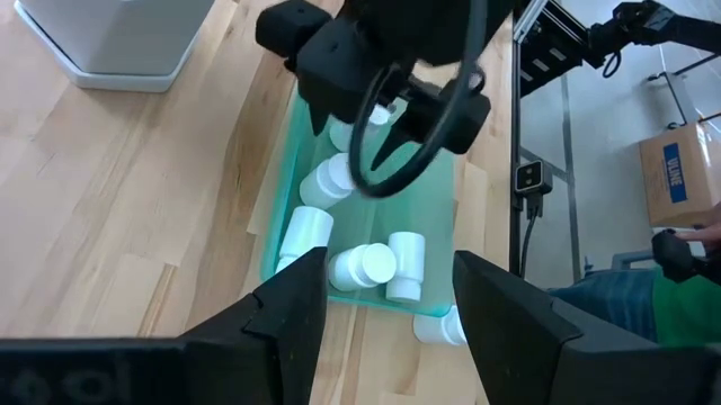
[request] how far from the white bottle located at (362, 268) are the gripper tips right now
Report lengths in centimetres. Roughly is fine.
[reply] Distance is 22 centimetres.
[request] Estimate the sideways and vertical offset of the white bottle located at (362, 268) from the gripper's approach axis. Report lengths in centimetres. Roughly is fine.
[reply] You'd move 1 centimetre left and 11 centimetres down.
